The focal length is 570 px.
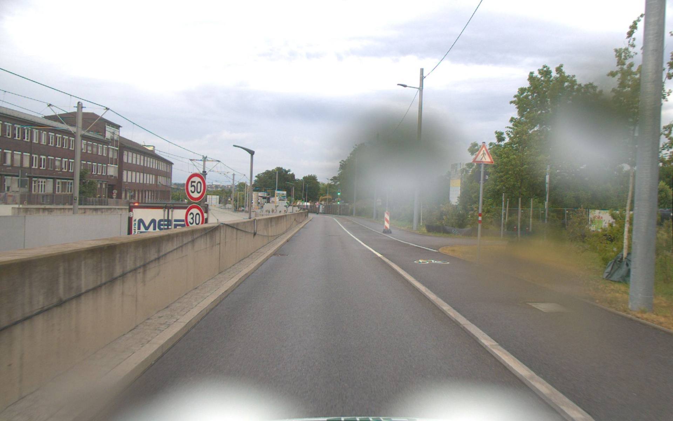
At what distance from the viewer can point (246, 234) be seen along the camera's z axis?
1541 cm

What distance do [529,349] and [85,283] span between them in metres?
4.48

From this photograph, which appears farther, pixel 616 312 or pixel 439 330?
pixel 616 312

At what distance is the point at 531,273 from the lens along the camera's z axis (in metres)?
13.2

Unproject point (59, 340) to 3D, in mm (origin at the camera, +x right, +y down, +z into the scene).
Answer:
(-2242, 1011, 4487)

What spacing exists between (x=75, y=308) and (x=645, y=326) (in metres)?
6.75

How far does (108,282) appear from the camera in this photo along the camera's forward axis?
18.2 feet

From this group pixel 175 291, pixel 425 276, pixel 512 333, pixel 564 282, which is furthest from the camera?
pixel 425 276

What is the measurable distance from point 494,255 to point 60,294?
51.8 feet

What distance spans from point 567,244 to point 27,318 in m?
17.2

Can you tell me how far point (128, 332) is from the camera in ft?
20.1

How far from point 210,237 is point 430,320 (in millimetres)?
4633

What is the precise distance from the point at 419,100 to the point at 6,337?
3820cm

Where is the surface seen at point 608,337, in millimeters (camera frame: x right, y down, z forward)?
(3138, 1463, 6657)

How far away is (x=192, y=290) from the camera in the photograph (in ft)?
30.3

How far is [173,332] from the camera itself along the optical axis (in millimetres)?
6391

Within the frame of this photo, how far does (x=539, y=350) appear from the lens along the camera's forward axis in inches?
238

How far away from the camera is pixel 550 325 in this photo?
7.30m

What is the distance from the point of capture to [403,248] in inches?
870

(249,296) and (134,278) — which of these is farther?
(249,296)

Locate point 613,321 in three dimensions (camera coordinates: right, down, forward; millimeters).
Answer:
(3675, 1476, 7650)

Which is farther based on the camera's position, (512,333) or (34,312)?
(512,333)

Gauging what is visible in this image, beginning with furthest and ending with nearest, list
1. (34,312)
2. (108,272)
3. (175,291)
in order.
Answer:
(175,291) > (108,272) > (34,312)
